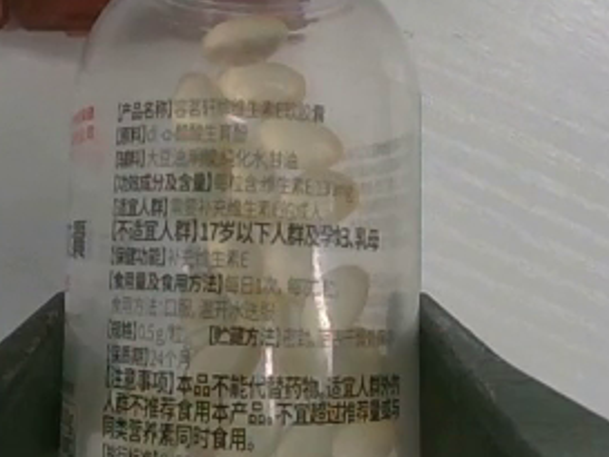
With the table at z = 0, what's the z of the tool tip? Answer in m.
0.041 m.
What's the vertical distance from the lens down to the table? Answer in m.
0.185 m.
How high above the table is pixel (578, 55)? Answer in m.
0.000 m.
